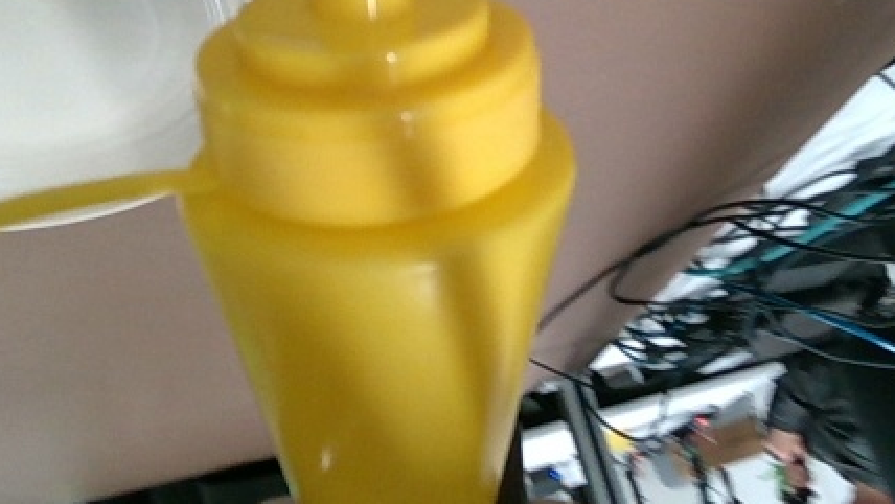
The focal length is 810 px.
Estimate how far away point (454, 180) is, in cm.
8.2
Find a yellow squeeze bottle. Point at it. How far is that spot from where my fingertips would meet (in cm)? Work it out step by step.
Where the fingertips would meet: at (441, 467), depth ≈ 16.4 cm
Yellow squeeze bottle: at (385, 157), depth ≈ 7.8 cm
Ahead = object depth - fingertip depth = 7.8 - 16.4 = -8.6 cm
Right of the fingertips ≈ 0.0 cm
Down from the fingertips ≈ -6.1 cm
Distance = √(ahead² + right² + down²) = √((-8.6)² + 0.0² + (-6.1)²) = 10.5 cm
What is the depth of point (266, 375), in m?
0.092
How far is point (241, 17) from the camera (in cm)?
8.3
